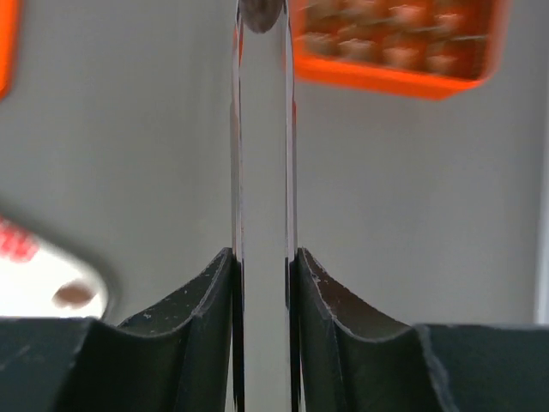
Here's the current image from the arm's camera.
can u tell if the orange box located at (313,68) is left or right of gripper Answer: right
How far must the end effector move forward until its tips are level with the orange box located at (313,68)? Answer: 8.4in
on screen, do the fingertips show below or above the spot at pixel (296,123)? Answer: below
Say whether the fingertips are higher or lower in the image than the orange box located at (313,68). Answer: lower
